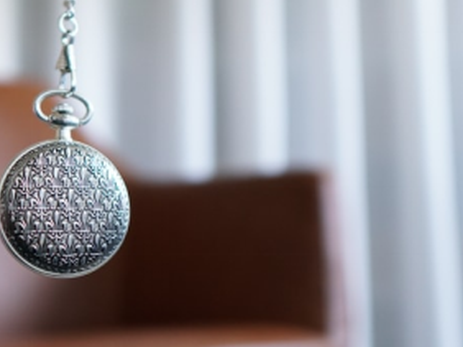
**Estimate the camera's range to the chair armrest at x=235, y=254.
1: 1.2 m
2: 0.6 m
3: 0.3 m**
1: 1.2 m

